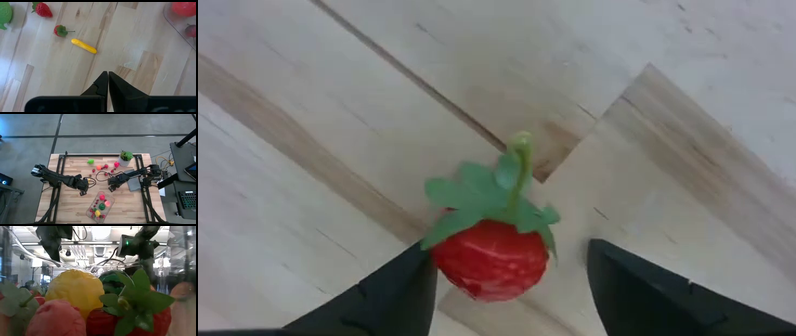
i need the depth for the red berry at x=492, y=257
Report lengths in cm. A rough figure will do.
9 centimeters
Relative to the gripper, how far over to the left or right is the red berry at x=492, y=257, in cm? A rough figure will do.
1 centimeter left
